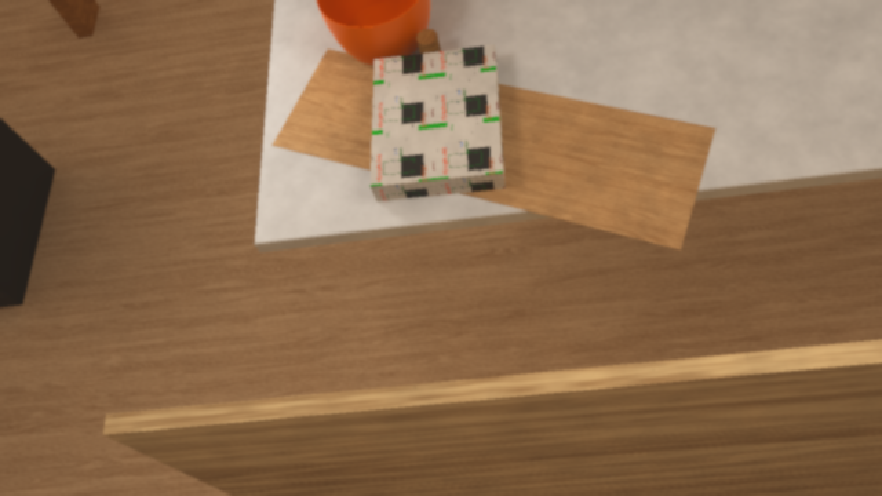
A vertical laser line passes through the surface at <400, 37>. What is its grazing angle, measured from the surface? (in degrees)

7

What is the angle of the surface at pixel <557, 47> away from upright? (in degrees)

90

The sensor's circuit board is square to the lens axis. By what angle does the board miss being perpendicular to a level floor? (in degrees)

60

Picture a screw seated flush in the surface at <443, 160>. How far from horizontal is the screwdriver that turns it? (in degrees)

90

